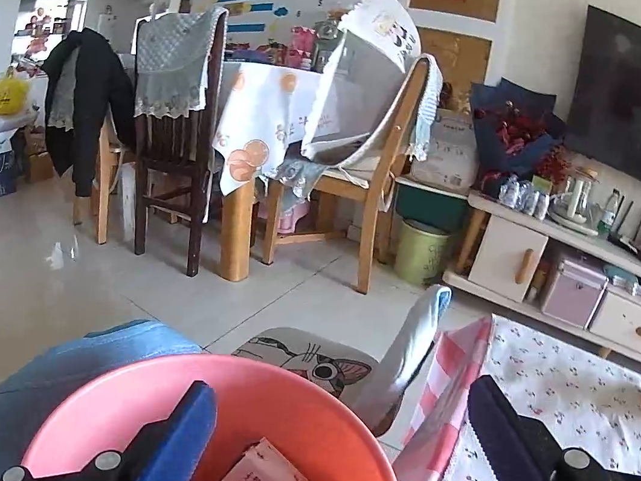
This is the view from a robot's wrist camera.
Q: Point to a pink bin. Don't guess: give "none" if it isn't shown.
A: (226, 410)
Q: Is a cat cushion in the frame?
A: yes
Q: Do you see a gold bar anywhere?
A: no
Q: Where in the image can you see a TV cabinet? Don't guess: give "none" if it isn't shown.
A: (624, 317)
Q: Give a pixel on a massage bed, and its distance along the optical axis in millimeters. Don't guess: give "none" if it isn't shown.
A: none
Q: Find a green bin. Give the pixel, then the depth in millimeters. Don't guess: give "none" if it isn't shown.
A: (423, 250), 1498 mm
